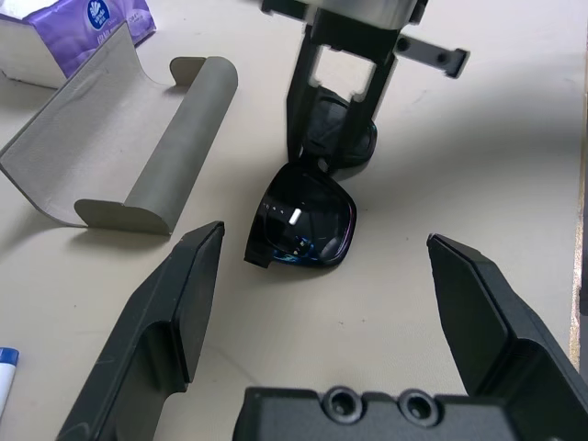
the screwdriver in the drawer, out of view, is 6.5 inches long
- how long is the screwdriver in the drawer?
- it's 6.5 inches long.
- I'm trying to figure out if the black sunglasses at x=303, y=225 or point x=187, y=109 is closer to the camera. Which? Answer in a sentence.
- In this photo, of the black sunglasses at x=303, y=225 and point x=187, y=109, the one closer to the camera is the black sunglasses at x=303, y=225.
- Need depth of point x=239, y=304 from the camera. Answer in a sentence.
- In this image, the depth of point x=239, y=304 is roughly 7.5 in.
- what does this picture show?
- it's a wrist camera view of a gripper reaching down to some dark sunglasses on a light table, next to an open grey case.
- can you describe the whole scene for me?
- a pair of black sunglasses sits on a pale tabletop, with another gripper reaching down over it from the top. an open grey case lies to the left, with a purple and white package behind it and part of a blue-capped pen at the left edge. the dark jaws of the camera's own gripper show at the bottom.
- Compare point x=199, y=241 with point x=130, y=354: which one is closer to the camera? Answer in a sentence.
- For point x=199, y=241 versus point x=130, y=354, closer to the camera is point x=130, y=354.
